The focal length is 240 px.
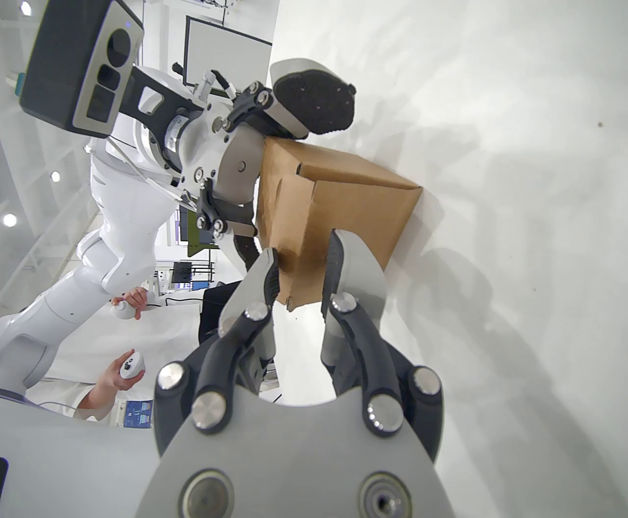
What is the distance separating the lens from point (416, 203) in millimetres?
140

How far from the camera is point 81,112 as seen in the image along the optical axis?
4.08 inches

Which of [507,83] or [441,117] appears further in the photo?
[441,117]

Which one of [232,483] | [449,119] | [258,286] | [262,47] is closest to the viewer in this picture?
[232,483]

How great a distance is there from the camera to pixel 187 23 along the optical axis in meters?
1.084

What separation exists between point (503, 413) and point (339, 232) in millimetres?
109

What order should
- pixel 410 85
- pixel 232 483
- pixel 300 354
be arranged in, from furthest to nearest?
pixel 300 354 → pixel 410 85 → pixel 232 483

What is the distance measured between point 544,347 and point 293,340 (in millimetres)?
309

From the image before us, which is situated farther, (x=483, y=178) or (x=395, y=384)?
(x=483, y=178)

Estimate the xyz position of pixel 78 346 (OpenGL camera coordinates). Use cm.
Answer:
(-75.0, -33.3, -69.8)

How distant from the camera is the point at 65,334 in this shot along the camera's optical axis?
40.9cm

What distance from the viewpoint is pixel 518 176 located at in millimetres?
90

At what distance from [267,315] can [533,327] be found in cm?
10.4

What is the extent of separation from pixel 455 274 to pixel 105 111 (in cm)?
20.5

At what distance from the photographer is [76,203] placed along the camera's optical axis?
15.932 ft

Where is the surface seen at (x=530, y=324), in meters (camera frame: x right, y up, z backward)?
(0.089, -0.032, -0.086)

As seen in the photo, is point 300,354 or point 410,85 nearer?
point 410,85

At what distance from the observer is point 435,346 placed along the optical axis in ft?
0.416

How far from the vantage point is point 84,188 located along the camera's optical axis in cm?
504.5

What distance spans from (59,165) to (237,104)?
6.641 m

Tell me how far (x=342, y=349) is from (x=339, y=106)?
0.430 feet

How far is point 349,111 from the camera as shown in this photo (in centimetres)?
14.0

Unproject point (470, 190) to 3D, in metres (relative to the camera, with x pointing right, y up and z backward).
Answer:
(0.079, 0.027, -0.110)
